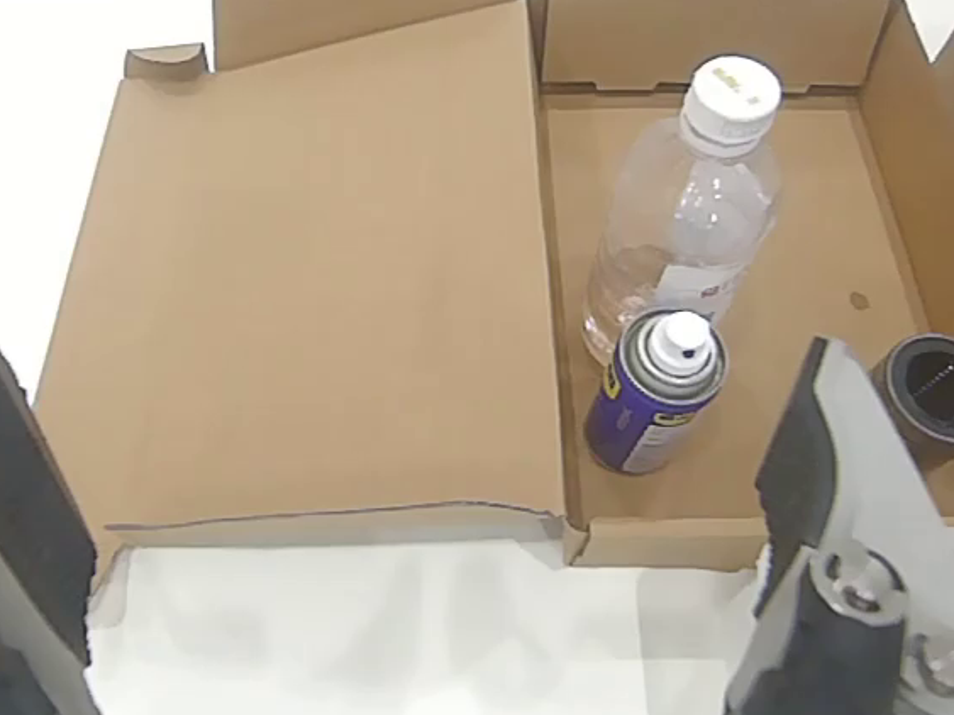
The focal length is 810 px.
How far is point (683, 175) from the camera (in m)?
0.298
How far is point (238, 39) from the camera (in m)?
0.508
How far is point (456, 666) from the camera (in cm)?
36.0
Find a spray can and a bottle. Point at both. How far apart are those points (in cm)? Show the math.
Spray can: pixel (663, 373), depth: about 31.2 cm
Bottle: pixel (693, 205), depth: about 30.3 cm
Offset across the image: about 6.4 cm
Depth offset = 31.2 - 30.3 = 0.9 cm
Distance = sqrt(offset across the image^2 + depth offset^2) = sqrt(6.4^2 + 0.9^2) = 6.5 cm
